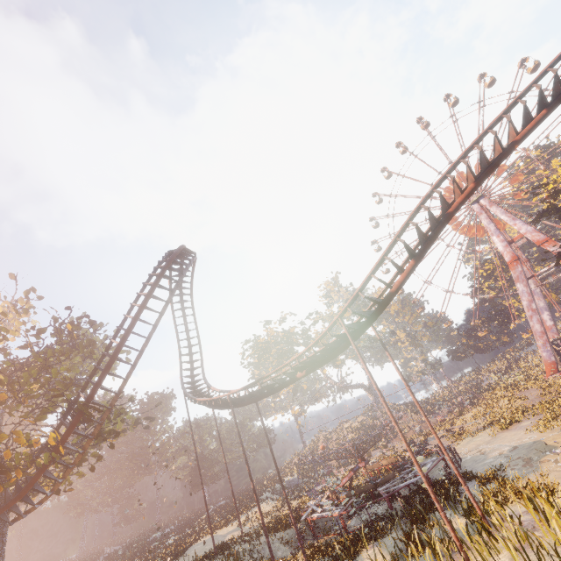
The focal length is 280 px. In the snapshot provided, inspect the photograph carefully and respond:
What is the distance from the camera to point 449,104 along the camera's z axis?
171 ft

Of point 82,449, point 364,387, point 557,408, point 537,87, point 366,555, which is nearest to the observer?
point 537,87

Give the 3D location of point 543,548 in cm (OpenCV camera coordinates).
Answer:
(705, 717, 751)

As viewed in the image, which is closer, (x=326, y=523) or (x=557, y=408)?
(x=326, y=523)

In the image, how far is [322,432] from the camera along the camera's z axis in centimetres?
5722

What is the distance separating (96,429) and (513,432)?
29569mm

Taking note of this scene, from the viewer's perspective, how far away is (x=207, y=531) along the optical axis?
2956cm

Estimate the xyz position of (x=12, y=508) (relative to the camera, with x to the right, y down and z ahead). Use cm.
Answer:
(-1535, 1309, 1608)

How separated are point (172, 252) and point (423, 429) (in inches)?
1796

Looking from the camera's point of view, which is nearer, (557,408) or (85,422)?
(85,422)

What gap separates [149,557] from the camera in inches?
1187

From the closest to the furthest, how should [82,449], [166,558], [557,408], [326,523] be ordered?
[82,449] → [326,523] → [557,408] → [166,558]

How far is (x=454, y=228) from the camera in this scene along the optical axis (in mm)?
52406

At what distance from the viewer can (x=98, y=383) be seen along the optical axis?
55.1 feet

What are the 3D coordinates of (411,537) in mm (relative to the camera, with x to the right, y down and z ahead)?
(5964, 11708, 12766)

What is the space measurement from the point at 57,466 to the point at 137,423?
920 cm

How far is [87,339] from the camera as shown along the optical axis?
823 inches

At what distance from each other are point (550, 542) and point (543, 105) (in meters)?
16.8

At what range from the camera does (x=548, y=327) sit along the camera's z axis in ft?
144

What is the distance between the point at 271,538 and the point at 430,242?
73.5ft

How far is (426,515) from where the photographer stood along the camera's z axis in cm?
1335

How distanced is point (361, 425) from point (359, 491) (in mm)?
31037

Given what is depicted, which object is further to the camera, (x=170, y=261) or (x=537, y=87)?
(x=170, y=261)
